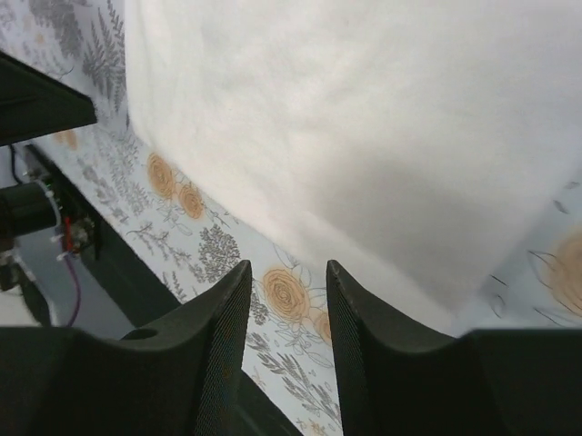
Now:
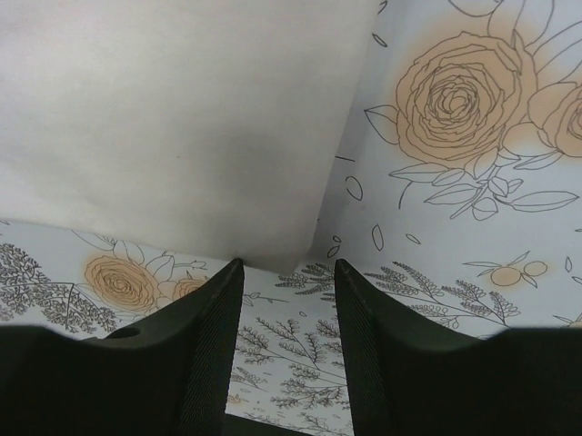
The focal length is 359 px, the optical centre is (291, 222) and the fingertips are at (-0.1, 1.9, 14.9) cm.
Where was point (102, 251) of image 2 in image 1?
[284, 266]
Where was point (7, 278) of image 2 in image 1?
[216, 256]
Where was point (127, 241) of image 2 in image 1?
[306, 267]
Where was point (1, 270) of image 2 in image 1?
[216, 249]
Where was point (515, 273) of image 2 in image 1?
out of view
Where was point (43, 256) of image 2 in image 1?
[245, 252]
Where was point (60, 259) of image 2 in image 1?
[255, 259]
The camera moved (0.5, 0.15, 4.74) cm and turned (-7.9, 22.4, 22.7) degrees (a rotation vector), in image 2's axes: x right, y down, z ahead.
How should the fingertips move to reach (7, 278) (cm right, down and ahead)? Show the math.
In image 1: (216, 256)
Lens distortion: too large to triangulate
Depth by eye: about 19.4 cm
Right of the camera: about -15.6 cm
Down from the camera: about 3.1 cm
Offset = (right, down, depth) - fingertips = (-15.6, 3.1, 19.4) - (-0.1, 1.9, 14.9) = (-15.5, 1.2, 4.5) cm
Between the fingers? no
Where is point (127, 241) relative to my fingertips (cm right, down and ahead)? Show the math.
In image 1: (306, 267)
Lens distortion: small
Corrected for the turn = (306, 267) rotated by (7.9, -22.4, -22.7) degrees = (172, 238)
Disparity in x = 172 - 127 = 45 px
Pixels from centre = 172 - 291 = -119 px
Depth = (focal length * move right - pixels from centre * move ahead) / disparity = (359 * 0.5 - (-119) * 4.74) / 45 = (179.5 - (-564.06)) / 45 = 743.56 / 45 = 16.5 cm
Right of the camera = (x - centre x) * depth / focal length = (127 - 291) * 16.5 / 359 = -7.5 cm
Down from the camera = (y - centre y) * depth / focal length = (241 - 222) * 16.5 / 359 = 0.9 cm
Offset = (right, down, depth) - fingertips = (-7.5, 0.9, 16.5) - (-0.1, 1.9, 14.9) = (-7.4, -1.0, 1.6) cm
Between the fingers? no
